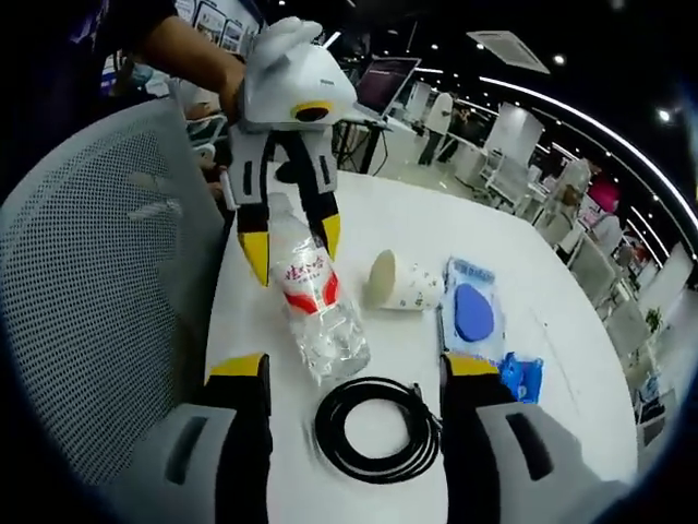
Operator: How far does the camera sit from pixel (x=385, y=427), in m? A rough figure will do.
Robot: 0.18 metres.
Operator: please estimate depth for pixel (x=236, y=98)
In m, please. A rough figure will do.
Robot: 0.14 metres.
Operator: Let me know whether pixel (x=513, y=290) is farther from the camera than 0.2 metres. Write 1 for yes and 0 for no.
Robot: 1
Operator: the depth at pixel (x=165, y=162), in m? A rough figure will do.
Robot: 0.16 metres.
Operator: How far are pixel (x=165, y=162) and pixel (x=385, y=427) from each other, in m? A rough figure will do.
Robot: 0.35 metres.
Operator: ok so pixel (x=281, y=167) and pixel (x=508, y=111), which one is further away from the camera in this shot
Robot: Pixel (x=508, y=111).
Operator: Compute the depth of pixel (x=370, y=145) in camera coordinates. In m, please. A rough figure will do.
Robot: 0.84 metres.
